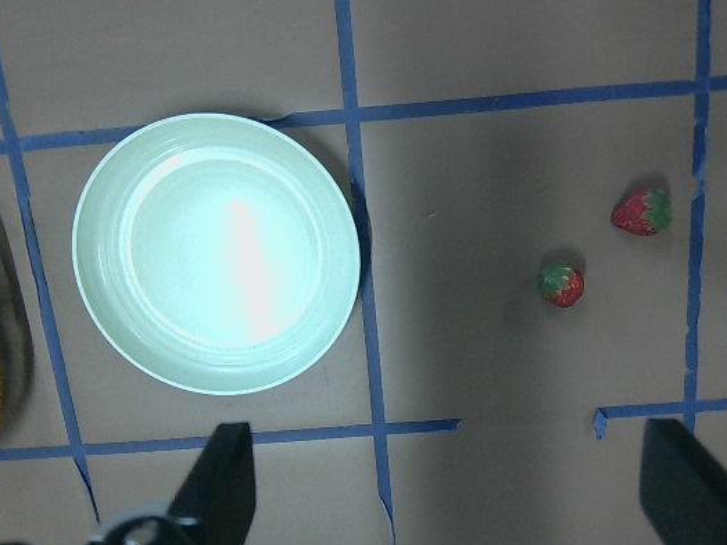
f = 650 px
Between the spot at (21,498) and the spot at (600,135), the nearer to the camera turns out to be the spot at (600,135).
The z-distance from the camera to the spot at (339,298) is 462 millimetres.
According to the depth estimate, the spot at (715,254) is 455 millimetres from the camera.
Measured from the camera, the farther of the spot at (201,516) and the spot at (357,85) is the spot at (357,85).
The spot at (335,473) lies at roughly 513 millimetres from the camera.
